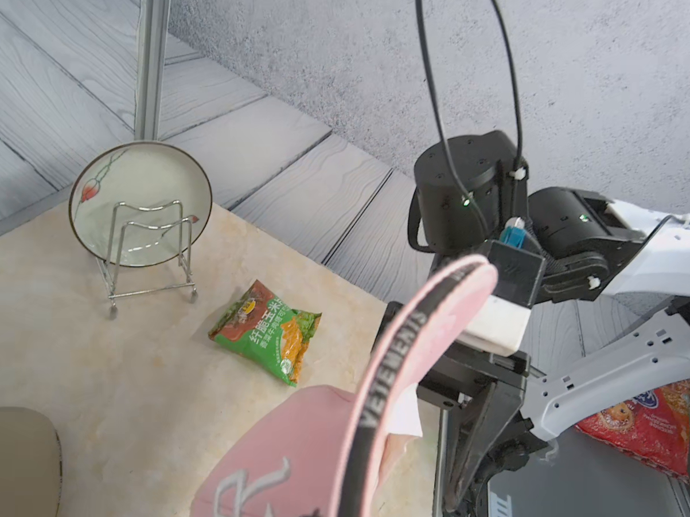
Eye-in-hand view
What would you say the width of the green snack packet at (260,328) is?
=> ~12.7 cm.
